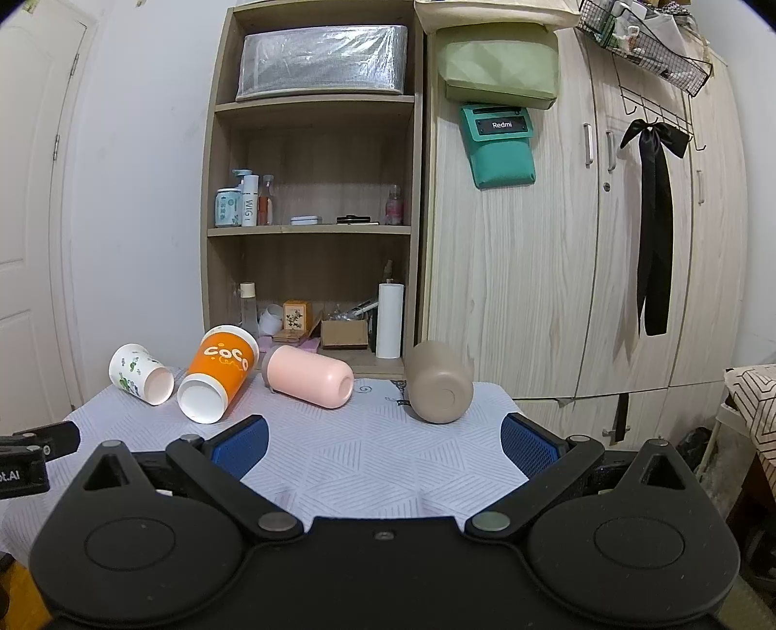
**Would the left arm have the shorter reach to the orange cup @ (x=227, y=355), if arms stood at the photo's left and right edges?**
yes

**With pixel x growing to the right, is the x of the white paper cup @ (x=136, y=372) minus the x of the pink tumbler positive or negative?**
negative

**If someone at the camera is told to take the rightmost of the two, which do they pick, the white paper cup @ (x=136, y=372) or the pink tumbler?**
the pink tumbler

